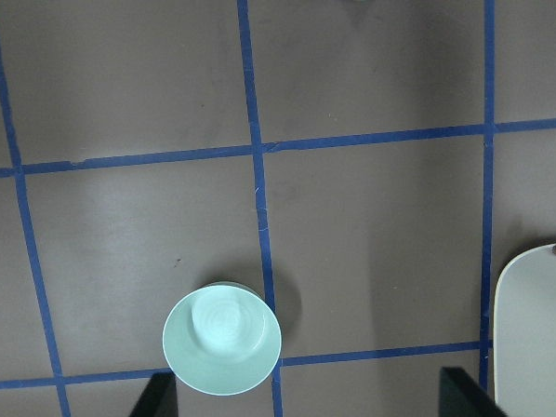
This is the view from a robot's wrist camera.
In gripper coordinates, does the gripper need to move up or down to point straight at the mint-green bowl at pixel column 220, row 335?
down
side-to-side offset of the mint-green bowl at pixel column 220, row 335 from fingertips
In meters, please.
left by 0.072
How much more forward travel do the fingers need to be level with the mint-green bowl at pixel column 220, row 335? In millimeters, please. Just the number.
310
